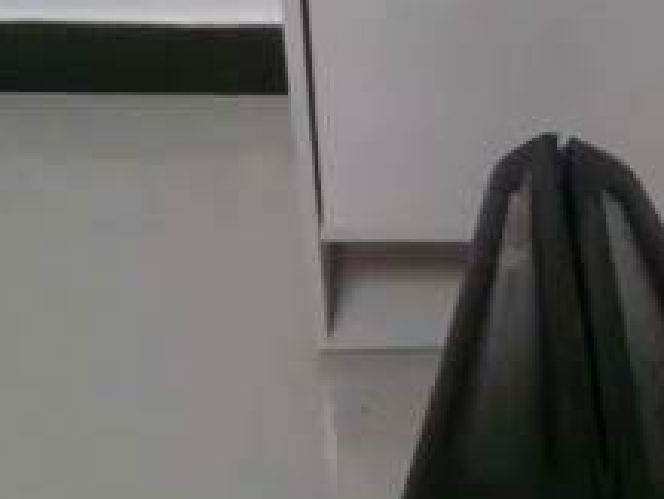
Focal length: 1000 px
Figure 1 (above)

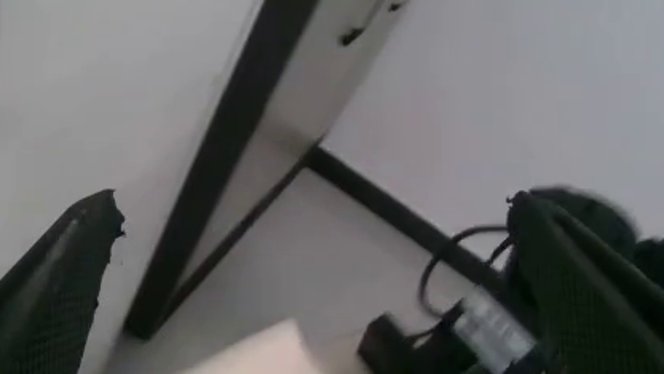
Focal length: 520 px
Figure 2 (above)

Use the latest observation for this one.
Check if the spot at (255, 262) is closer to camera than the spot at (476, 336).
no
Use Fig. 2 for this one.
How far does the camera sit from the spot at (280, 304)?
1111 mm
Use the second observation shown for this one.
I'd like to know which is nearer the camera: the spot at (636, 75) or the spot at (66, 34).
the spot at (66, 34)
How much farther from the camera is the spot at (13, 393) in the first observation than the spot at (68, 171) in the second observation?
454 mm
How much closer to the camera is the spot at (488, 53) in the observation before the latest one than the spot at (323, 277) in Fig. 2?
649 mm
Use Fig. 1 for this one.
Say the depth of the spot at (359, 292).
743 mm
